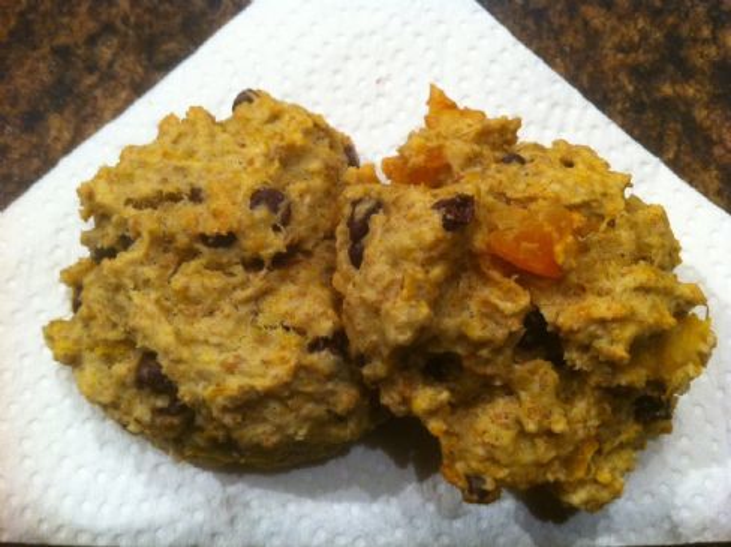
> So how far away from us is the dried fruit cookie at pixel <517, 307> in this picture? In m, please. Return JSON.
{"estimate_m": 0.251}
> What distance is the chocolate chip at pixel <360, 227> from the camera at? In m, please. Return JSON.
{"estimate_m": 0.259}
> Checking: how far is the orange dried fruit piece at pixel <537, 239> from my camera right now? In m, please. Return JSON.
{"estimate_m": 0.254}
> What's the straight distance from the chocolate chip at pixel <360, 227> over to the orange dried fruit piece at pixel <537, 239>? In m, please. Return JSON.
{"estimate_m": 0.032}
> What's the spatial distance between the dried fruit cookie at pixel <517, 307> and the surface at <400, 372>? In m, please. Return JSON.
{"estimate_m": 0.025}
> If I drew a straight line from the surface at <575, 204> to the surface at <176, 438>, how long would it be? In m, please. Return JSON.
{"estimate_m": 0.090}
